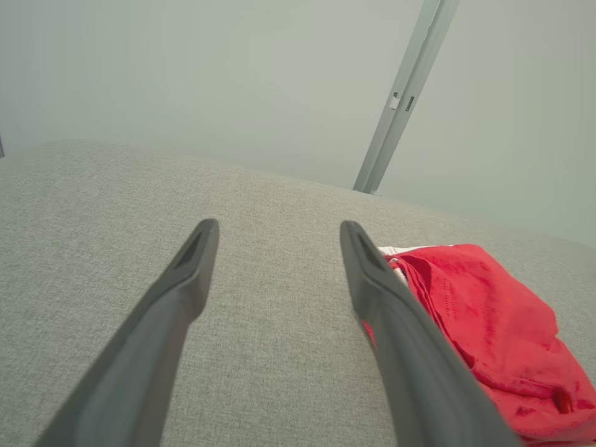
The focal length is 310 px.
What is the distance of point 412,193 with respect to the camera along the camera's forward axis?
2.866 feet

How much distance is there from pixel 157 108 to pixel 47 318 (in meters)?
0.641

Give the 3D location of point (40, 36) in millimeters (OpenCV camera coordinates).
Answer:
(-577, -421, 594)

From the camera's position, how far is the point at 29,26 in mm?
581

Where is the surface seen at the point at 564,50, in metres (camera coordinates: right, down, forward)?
(0.606, -0.393, 0.694)

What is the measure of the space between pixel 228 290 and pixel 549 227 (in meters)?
1.081

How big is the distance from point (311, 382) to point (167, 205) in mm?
230

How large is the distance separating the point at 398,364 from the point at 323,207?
13.89 inches

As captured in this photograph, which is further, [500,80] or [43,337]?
[500,80]

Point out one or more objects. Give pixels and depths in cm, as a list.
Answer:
- garment (488, 329): 23.2 cm

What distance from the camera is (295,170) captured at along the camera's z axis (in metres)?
0.809

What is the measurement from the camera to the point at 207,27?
61.7cm

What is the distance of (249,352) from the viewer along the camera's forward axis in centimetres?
21.3

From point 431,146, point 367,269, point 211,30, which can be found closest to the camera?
point 367,269

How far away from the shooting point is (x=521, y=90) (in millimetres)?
737

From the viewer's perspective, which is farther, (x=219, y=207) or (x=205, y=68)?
(x=205, y=68)

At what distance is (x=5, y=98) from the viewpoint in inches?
25.89

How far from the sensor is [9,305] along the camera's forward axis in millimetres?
189
